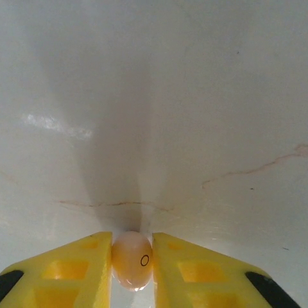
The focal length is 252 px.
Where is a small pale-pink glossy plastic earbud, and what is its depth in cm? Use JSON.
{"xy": [132, 257], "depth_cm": 8.3}
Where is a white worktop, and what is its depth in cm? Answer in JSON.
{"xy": [195, 96], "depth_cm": 6.6}
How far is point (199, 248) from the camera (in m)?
0.076
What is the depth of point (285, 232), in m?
0.085
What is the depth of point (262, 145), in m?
0.070
